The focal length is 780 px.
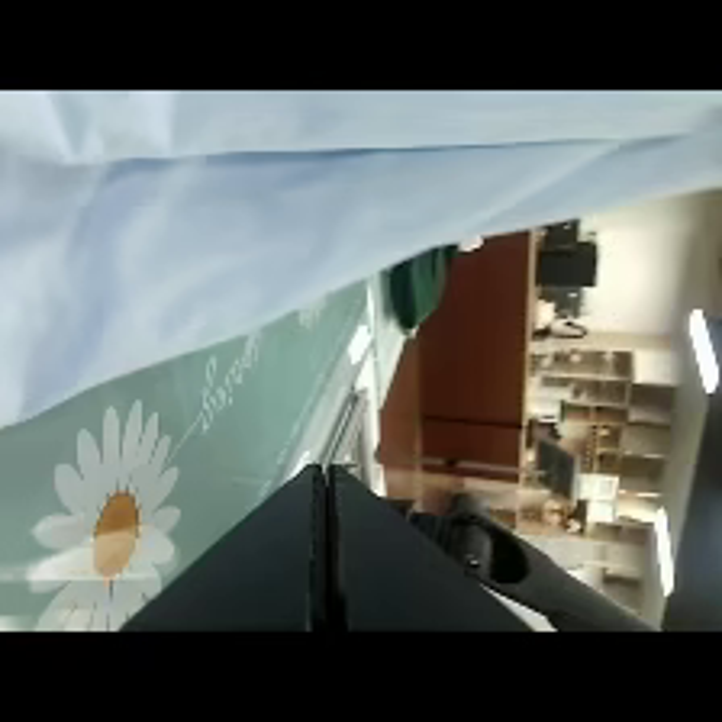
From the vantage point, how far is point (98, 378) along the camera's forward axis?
1.078 ft

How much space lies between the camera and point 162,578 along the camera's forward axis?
0.41 metres

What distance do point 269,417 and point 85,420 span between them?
232mm

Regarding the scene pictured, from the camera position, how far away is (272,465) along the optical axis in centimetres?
56.6

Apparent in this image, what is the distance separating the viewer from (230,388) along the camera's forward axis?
1.572 feet

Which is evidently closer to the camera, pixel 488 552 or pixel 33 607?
pixel 33 607

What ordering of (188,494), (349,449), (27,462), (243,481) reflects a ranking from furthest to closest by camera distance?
1. (349,449)
2. (243,481)
3. (188,494)
4. (27,462)

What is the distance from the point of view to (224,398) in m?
0.47

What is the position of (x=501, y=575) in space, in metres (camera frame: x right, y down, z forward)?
(0.129, 0.159, 0.607)

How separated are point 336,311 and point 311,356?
0.276 ft

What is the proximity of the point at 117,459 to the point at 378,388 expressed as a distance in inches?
21.80

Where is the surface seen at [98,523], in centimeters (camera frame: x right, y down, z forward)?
(-10.5, 6.7, 34.2)

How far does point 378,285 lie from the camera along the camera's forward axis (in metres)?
0.85

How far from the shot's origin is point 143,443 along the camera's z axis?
37.7cm

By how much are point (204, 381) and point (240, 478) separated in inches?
3.52

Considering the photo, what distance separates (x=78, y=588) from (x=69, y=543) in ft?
0.08

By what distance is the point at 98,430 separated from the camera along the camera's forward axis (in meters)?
0.34

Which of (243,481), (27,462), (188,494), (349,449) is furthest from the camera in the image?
(349,449)

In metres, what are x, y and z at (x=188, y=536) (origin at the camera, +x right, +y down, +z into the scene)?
(-0.083, 0.092, 0.435)

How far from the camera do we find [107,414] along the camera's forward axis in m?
0.34

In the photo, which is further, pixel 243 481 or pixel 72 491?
pixel 243 481

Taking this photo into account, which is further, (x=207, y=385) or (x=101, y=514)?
(x=207, y=385)

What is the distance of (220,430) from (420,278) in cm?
51.4
